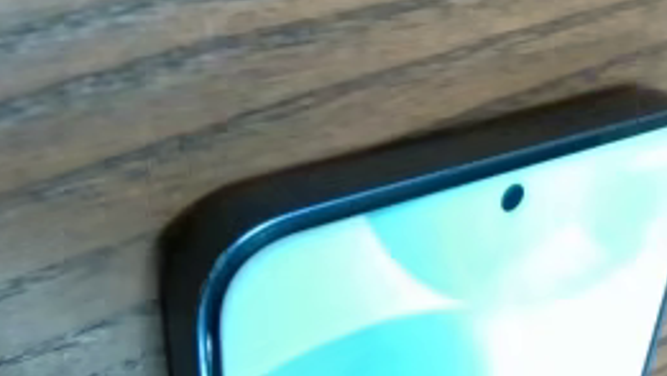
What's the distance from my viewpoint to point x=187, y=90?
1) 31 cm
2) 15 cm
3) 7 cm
3
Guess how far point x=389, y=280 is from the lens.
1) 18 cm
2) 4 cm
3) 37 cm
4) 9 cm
4
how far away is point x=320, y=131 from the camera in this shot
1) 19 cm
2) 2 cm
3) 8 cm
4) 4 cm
3
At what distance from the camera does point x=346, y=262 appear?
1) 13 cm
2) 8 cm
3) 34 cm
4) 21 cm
2
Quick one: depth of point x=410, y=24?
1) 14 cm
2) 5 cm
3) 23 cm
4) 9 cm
4
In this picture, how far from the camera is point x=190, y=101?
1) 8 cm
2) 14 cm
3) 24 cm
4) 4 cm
1
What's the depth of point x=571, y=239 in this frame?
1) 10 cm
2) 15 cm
1
